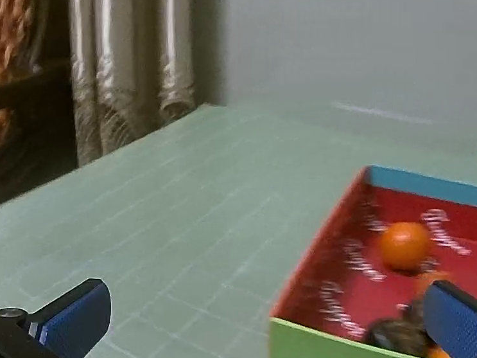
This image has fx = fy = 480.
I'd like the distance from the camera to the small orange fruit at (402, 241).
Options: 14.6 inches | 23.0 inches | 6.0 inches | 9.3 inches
14.6 inches

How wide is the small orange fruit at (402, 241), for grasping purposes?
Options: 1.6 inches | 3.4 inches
1.6 inches

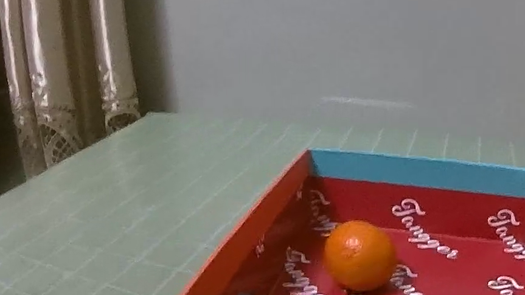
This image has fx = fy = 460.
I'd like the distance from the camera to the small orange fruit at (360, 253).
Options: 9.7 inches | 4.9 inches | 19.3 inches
9.7 inches

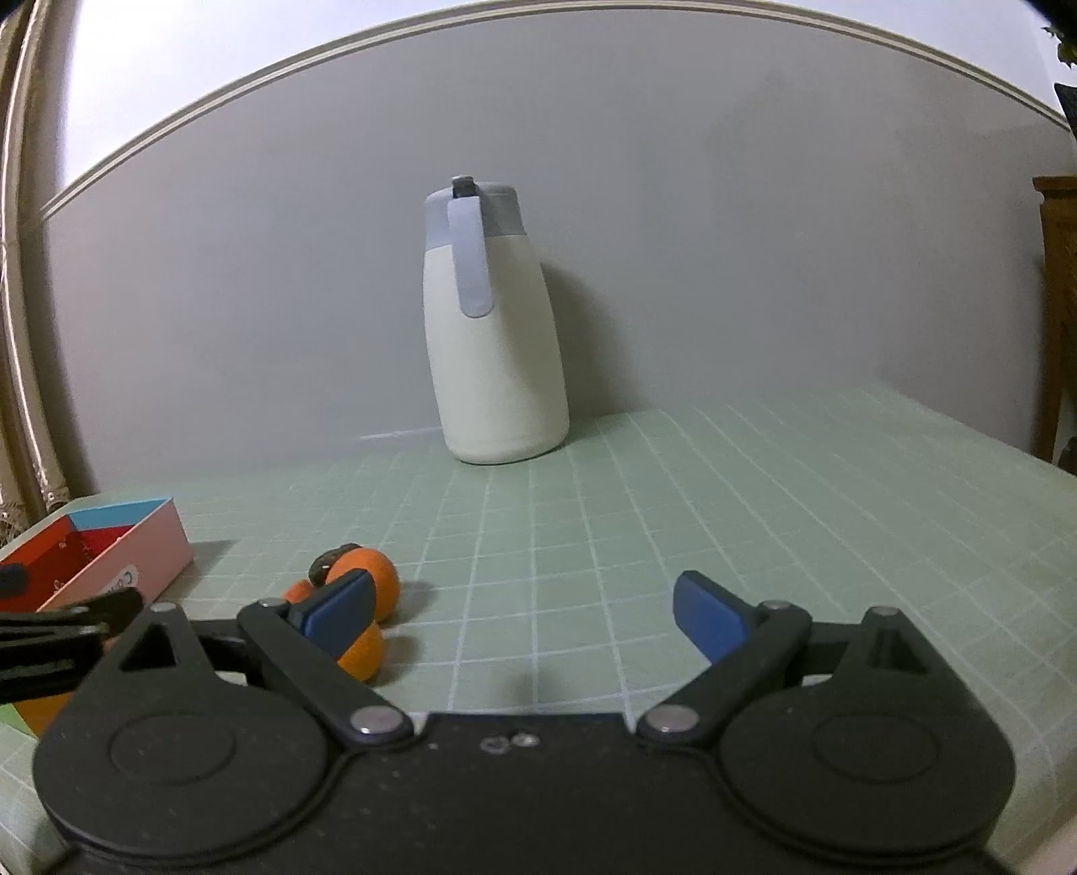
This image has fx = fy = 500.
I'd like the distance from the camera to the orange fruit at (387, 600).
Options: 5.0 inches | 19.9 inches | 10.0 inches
10.0 inches

